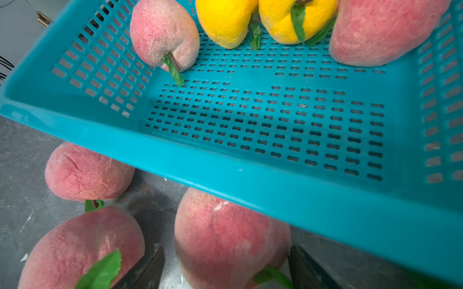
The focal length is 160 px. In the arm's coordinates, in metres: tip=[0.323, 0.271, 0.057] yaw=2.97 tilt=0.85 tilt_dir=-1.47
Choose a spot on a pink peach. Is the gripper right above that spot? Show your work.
Pink peach: at (220, 230)
Going straight down, the gripper lands at: (227, 236)
Error right in the image ≈ 0.003 m
Error up in the image ≈ 0.006 m
Image right, in the arm's axes = (cos(yaw), sin(yaw)) = (cos(2.97), sin(2.97)) = (-0.985, 0.171)
Image up, in the arm's axes = (-sin(yaw), cos(yaw)) = (-0.171, -0.985)
Move = error right × image right + error up × image up = 0.003 × (-0.985, 0.171) + 0.006 × (-0.171, -0.985) = (-0.004, -0.005) m
Goal = tip + move = (0.323, 0.271) + (-0.004, -0.005) = (0.319, 0.266) m
Distance to move = √((-0.004)² + (-0.005)²) = 0.006 m
Lined up (within 0.02 m)? 0.006 < 0.02, so yes
